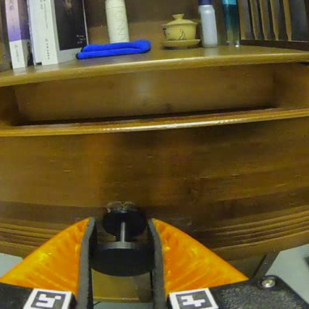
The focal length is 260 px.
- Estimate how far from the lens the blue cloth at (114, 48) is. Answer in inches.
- 17.7 inches
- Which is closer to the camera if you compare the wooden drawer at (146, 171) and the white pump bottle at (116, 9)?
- the wooden drawer
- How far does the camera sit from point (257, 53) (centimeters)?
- 29.6 centimeters
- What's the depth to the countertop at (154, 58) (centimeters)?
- 31.7 centimeters
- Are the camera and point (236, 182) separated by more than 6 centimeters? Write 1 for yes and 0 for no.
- 1
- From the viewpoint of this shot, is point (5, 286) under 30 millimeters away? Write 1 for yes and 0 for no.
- 0
